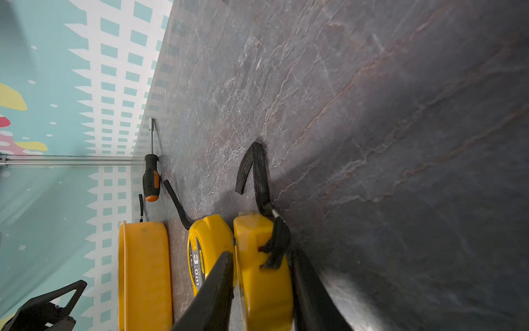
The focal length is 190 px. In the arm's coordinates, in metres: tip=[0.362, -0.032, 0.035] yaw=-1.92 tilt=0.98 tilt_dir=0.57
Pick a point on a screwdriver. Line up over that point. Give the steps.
Screwdriver: pixel (151, 176)
Spot straight below the gripper: (261, 265)
Error right in the image ~ -0.359 m
Error up in the image ~ 0.036 m
Image right, in the arm's axes = (cos(yaw), sin(yaw)) = (cos(-1.92), sin(-1.92)) = (-0.342, -0.940)
Image up, in the arm's axes = (-sin(yaw), cos(yaw)) = (0.940, -0.342)
Move = error right * image right + error up * image up = -0.359 * (-0.342, -0.940) + 0.036 * (0.940, -0.342) = (0.157, 0.325) m
New position = tip + move = (0.362, -0.032) + (0.157, 0.325) = (0.519, 0.293) m
Length of the move = sqrt(0.157**2 + 0.325**2) = 0.361 m
Lined up to begin with (within 0.02 m)? 0.361 >= 0.02, so no
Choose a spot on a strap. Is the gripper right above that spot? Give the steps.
Strap: pixel (254, 157)
Spot straight below the gripper: (261, 265)
Error right in the image ~ -0.035 m
Error up in the image ~ 0.055 m
Image right, in the arm's axes = (cos(yaw), sin(yaw)) = (cos(-1.92), sin(-1.92)) = (-0.342, -0.940)
Image up, in the arm's axes = (-sin(yaw), cos(yaw)) = (0.940, -0.342)
Move = error right * image right + error up * image up = -0.035 * (-0.342, -0.940) + 0.055 * (0.940, -0.342) = (0.064, 0.014) m
New position = tip + move = (0.362, -0.032) + (0.064, 0.014) = (0.426, -0.018) m
Length of the move = sqrt(0.064**2 + 0.014**2) = 0.066 m
Lined up (within 0.02 m)? 0.066 >= 0.02, so no
